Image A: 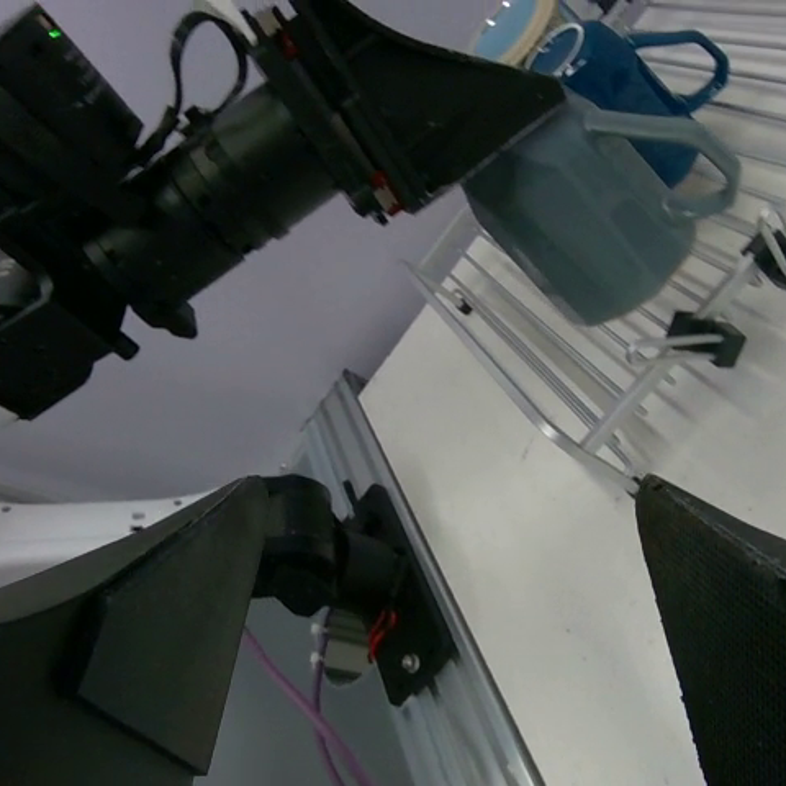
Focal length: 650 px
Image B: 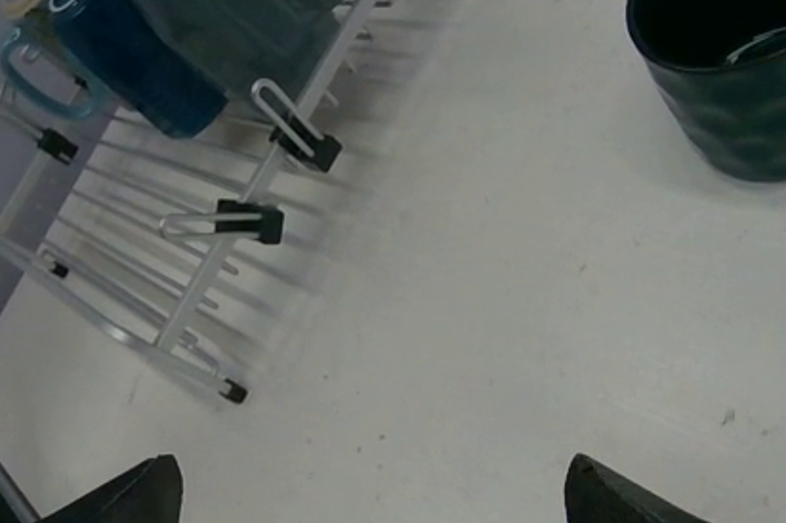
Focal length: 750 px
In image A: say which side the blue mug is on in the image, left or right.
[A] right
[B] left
[A] right
